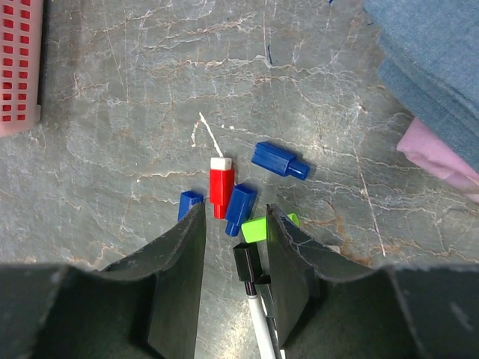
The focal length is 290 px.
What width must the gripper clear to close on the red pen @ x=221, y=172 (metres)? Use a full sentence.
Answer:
The red pen @ x=221, y=172 measures 0.015 metres across.
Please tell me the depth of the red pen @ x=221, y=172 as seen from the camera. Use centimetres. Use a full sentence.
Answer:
Measured from the camera, the red pen @ x=221, y=172 is 18.6 centimetres away.
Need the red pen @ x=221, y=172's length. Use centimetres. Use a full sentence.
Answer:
At full length, the red pen @ x=221, y=172 measures close to 4.0 centimetres.
